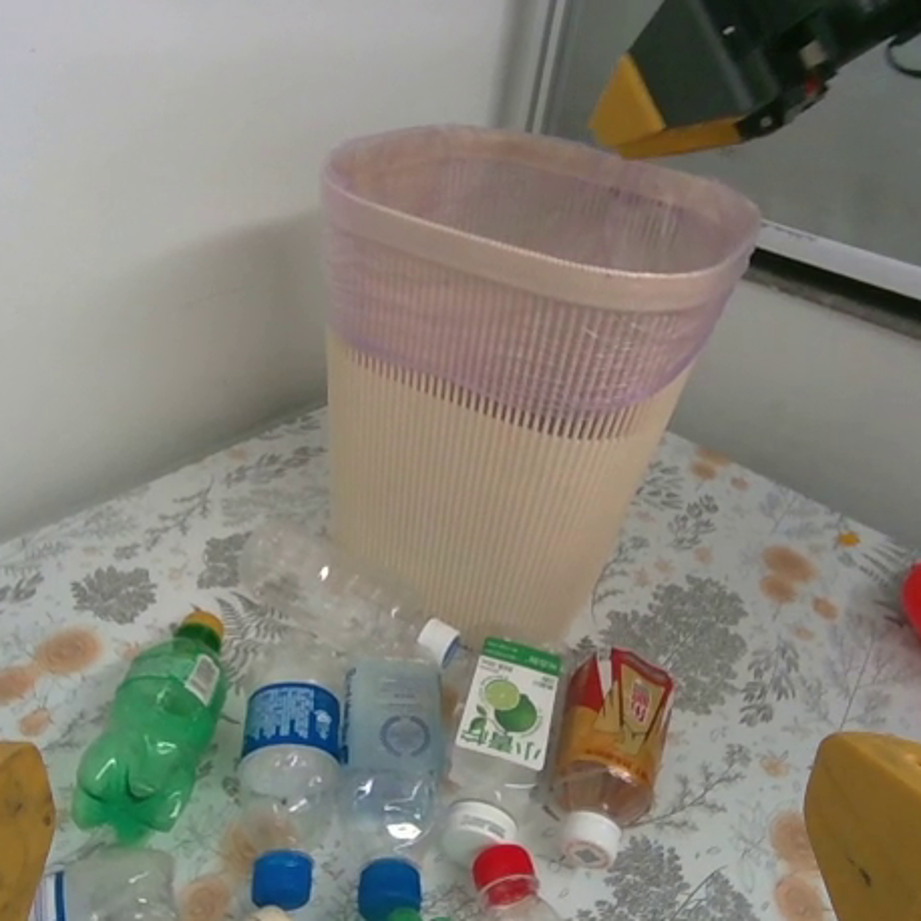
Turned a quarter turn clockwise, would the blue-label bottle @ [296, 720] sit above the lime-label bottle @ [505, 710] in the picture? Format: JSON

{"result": "yes"}

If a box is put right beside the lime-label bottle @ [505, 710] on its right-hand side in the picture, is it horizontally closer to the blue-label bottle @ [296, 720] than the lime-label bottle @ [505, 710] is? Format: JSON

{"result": "no"}

